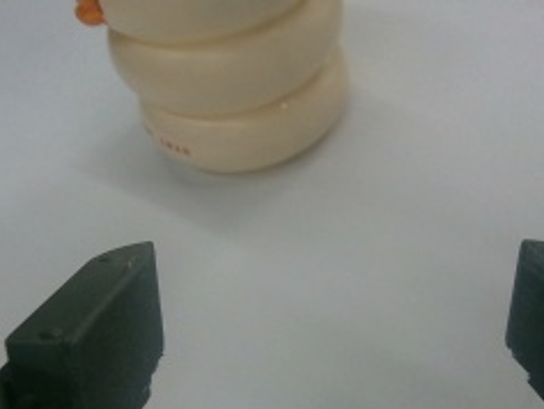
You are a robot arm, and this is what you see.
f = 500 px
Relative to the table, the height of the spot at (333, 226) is 0.0 centimeters.
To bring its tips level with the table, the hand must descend 6.4 centimeters.
